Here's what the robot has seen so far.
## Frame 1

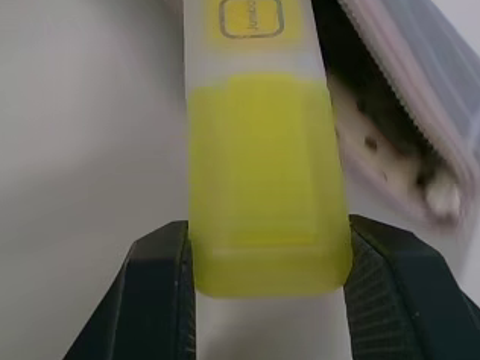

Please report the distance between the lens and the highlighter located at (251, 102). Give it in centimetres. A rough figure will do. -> About 10 cm
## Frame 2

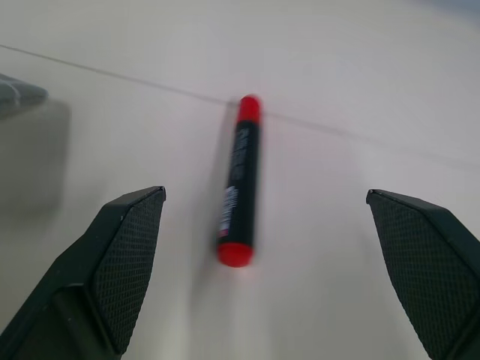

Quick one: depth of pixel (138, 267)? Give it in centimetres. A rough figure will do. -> About 8 cm
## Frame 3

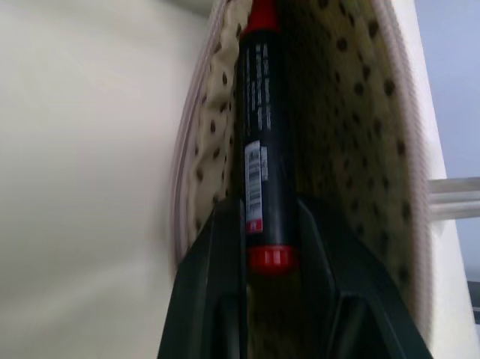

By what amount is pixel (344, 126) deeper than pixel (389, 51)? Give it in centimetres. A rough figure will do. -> About 2 cm
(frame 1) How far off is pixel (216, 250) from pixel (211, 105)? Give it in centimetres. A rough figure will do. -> About 3 cm
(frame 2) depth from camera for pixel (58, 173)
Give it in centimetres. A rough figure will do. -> About 16 cm
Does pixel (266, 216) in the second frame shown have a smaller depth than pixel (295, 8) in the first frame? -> No
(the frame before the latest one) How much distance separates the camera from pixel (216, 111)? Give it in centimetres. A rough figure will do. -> About 23 cm
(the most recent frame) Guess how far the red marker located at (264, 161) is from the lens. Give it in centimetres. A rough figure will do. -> About 10 cm
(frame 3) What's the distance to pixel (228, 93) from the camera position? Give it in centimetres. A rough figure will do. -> About 11 cm
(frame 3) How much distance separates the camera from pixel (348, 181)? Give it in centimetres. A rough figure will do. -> About 10 cm
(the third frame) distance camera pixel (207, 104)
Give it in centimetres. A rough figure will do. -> About 10 cm
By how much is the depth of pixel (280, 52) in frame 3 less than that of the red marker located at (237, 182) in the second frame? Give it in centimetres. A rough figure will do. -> 5 cm
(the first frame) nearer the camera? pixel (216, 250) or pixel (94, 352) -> Pixel (94, 352)
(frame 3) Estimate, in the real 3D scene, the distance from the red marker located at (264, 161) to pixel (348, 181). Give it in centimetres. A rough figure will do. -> About 3 cm
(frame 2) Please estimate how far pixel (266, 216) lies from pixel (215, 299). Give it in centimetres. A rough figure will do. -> About 5 cm
